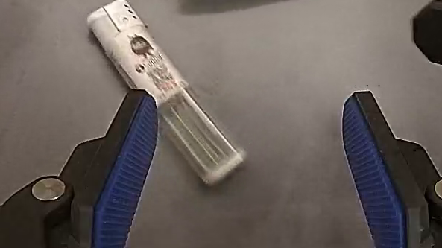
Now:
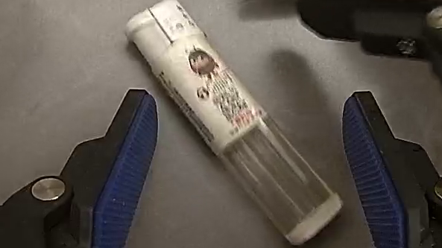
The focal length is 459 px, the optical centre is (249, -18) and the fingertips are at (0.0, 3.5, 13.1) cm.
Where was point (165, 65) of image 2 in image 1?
[113, 48]
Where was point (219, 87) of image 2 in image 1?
[152, 64]
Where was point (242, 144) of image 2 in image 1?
[168, 110]
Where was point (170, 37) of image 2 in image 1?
[118, 27]
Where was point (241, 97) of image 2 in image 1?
[168, 72]
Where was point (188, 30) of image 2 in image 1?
[131, 22]
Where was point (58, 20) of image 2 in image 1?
[37, 15]
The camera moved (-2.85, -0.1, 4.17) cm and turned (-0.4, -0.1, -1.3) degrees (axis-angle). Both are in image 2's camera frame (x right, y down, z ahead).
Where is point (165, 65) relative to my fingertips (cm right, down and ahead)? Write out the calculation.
Match in image 1: (113, 48)
Lens distortion: too large to triangulate
Depth by eye ≈ 12.8 cm
Right of the camera = (x - centre x) × depth / focal length = (165 - 249) × 12.8 / 459 = -2.3 cm
Down from the camera = (y - centre y) × depth / focal length = (65 - (-18)) × 12.8 / 459 = 2.3 cm
From the fingertips = (right, down, depth) - fingertips = (-2.3, 2.3, 12.8) - (0.0, 3.5, 13.1) = (-2.3, -1.2, -0.3) cm
Would the fingertips close on that exact spot? maybe
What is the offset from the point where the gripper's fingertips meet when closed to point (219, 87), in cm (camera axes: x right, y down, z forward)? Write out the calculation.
Match in image 1: (152, 64)
Lens distortion: small
Corrected for the turn = (152, 64) rotated by (0.4, 0.1, 1.3) degrees = (151, 58)
Shift in x = 151 - 219 = -68 px
Pixels from centre = 151 - 249 = -98 px
Depth = (focal length × move right - pixels from centre × move ahead) / shift = (459 × (-2.85) - (-98) × 4.17) / (-68) = (-1308.15 - (-408.66)) / (-68) = -899.49 / (-68) = 13.2 cm
Right of the camera = (x - centre x) × depth / focal length = (219 - 249) × 13.2 / 459 = -0.9 cm
Down from the camera = (y - centre y) × depth / focal length = (87 - (-18)) × 13.2 / 459 = 3.0 cm
From the fingertips = (right, down, depth) - fingertips = (-0.9, 3.0, 13.2) - (0.0, 3.5, 13.1) = (-0.9, -0.5, 0.1) cm
Would the fingertips close on that exact spot? yes
